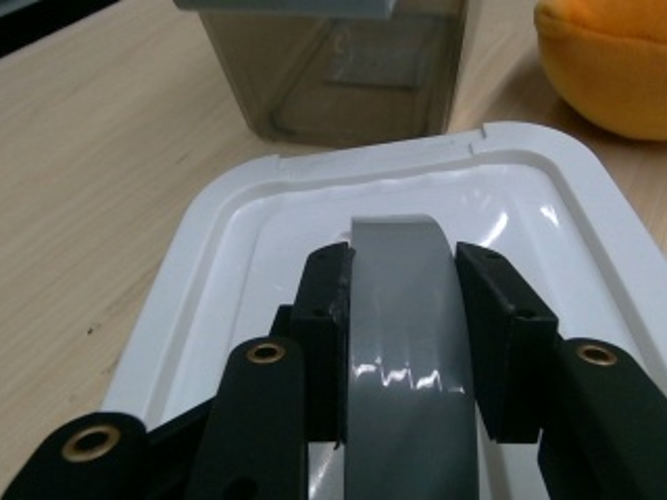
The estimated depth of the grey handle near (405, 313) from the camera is 92 millimetres.
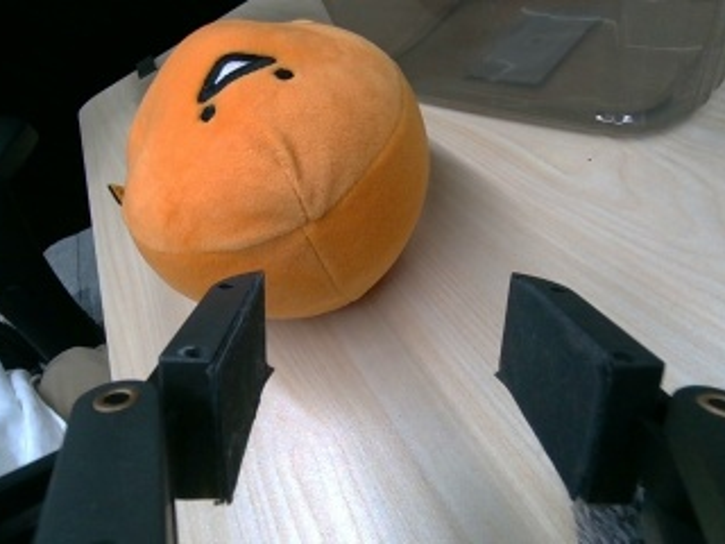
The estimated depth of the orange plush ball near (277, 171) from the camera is 143 millimetres.
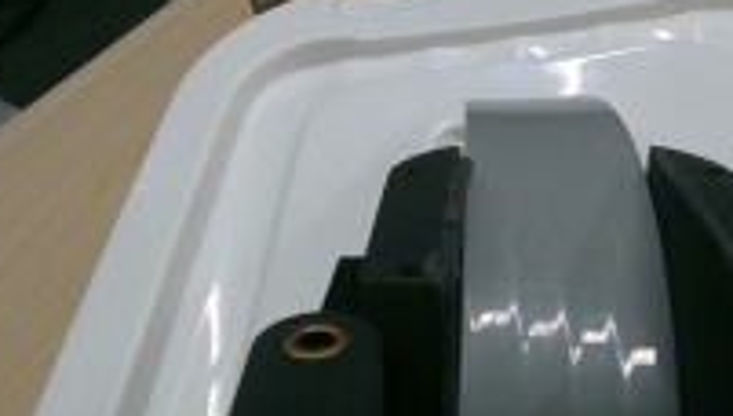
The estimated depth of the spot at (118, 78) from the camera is 533 millimetres.
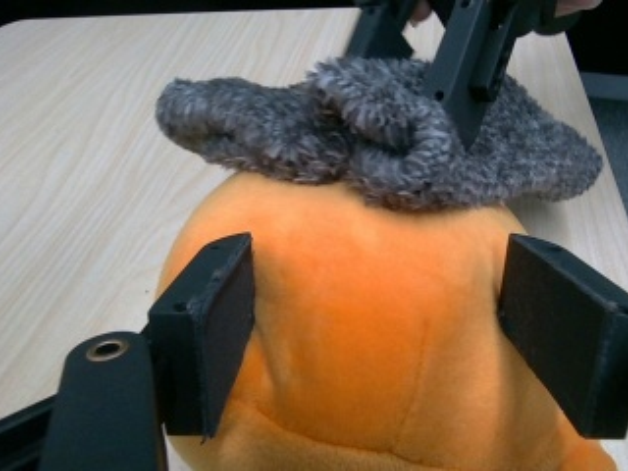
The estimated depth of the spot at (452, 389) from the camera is 89 millimetres.
